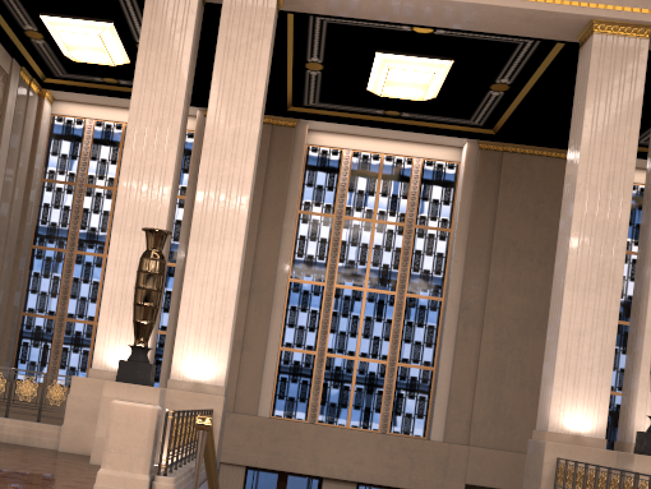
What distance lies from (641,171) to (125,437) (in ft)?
51.5

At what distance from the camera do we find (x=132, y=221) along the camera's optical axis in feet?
47.3

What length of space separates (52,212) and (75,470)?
1133cm

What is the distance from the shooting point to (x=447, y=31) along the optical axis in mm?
16408

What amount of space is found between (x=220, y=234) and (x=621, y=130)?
17.1 ft

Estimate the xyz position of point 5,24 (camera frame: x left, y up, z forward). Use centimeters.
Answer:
(523, 360, 1819)

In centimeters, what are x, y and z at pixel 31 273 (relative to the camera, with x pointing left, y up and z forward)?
(577, -57, 2163)

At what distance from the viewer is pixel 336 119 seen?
21.4 m

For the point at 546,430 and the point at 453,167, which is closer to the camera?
the point at 546,430

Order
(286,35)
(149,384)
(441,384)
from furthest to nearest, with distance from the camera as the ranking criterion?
(441,384) → (286,35) → (149,384)

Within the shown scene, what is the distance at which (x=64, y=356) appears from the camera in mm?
21410

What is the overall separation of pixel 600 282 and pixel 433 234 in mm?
7640

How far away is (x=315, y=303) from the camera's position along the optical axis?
71.4ft

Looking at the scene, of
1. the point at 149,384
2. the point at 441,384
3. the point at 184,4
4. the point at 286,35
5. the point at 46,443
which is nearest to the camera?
the point at 149,384

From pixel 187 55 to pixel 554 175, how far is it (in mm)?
9173

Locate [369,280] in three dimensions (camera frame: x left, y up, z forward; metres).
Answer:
(-0.83, -0.70, 21.85)

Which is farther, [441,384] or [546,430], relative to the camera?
[441,384]

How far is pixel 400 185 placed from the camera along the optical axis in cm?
2213

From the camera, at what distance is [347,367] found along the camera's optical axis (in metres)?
21.6

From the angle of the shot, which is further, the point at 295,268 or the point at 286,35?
the point at 295,268

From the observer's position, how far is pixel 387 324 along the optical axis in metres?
21.7

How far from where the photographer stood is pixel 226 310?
14.3 metres

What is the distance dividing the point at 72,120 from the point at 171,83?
7.97 m
